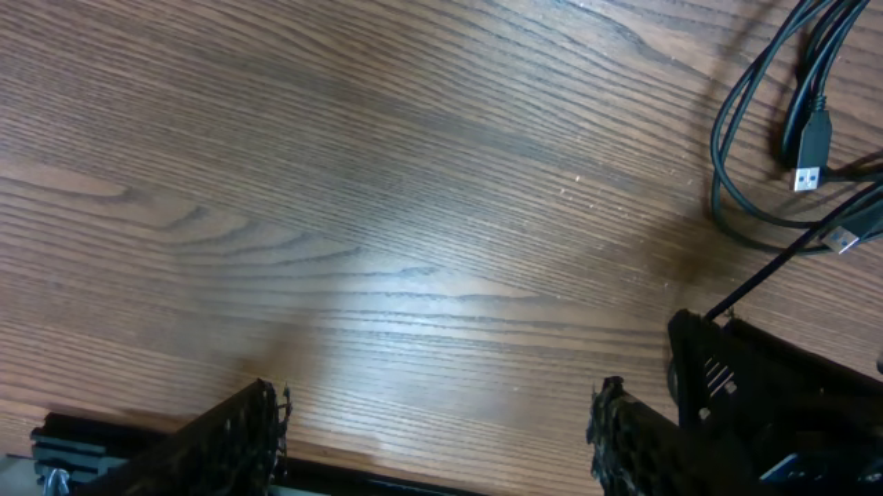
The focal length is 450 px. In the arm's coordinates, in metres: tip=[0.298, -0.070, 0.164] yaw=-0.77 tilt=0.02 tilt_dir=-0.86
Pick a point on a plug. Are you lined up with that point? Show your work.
Plug: at (814, 146)
Going straight down, the gripper lands at: (435, 171)
Error right in the image ≈ 0.194 m
Error up in the image ≈ 0.020 m
Image right, in the arm's axes = (cos(yaw), sin(yaw)) = (cos(-0.77), sin(-0.77)) = (0.718, -0.696)
Image up, in the arm's axes = (-sin(yaw), cos(yaw)) = (0.696, 0.718)
Move = error right × image right + error up × image up = 0.194 × (0.718, -0.696) + 0.020 × (0.696, 0.718) = (0.153, -0.121) m
Target = tip + move = (0.298, -0.070) + (0.153, -0.121) = (0.451, -0.191) m
Length of the move = √(0.153² + (-0.121)²) = 0.195 m
Lined up (within 0.02 m)? 0.195 ≥ 0.02, so no
